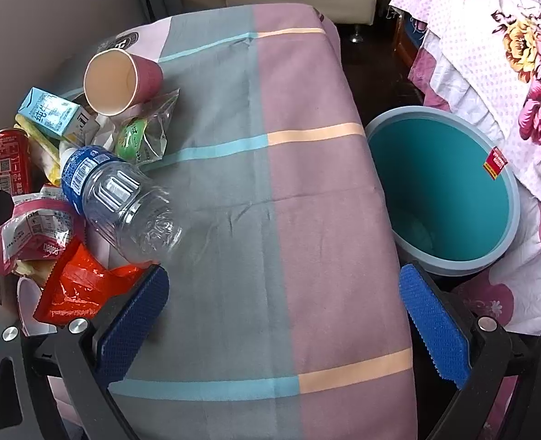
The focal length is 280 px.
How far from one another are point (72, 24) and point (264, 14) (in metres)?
0.634

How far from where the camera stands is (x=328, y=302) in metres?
0.193

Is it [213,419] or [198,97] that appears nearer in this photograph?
[213,419]

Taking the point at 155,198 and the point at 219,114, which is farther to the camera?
the point at 219,114

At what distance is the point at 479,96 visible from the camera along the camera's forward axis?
1.249ft

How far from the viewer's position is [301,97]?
0.914 ft

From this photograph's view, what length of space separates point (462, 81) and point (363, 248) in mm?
480

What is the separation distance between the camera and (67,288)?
177 mm

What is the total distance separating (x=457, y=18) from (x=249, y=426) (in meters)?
0.684

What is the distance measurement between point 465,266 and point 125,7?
128.2cm

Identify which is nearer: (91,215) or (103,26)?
(91,215)

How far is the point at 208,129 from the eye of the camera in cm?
27.3

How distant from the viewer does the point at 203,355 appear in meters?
0.185

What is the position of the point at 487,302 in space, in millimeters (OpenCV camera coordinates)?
(409, 173, 404)

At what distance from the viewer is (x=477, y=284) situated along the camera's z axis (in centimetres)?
37.5

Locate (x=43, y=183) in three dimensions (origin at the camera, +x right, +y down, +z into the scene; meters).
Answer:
(-0.276, -0.034, 0.257)

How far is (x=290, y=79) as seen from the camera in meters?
0.293

